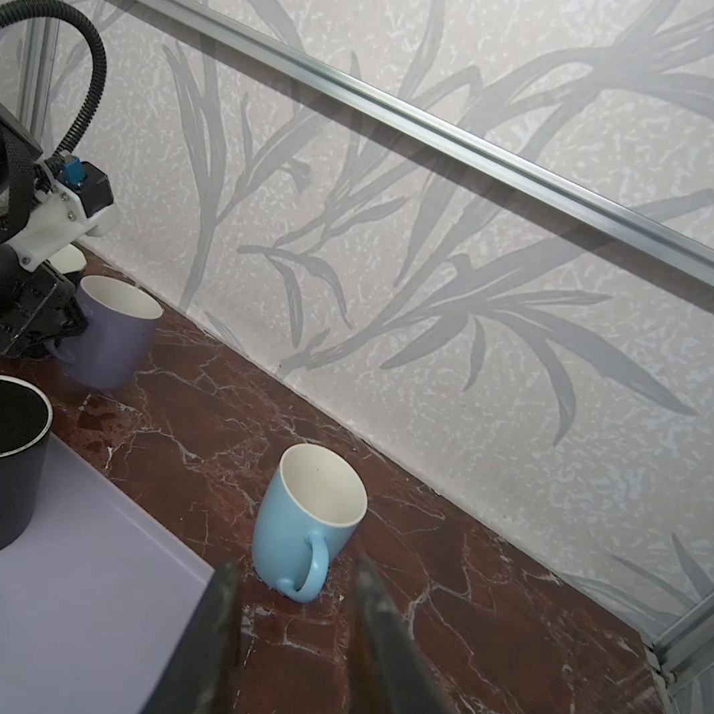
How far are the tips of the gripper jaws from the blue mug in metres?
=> 0.276m
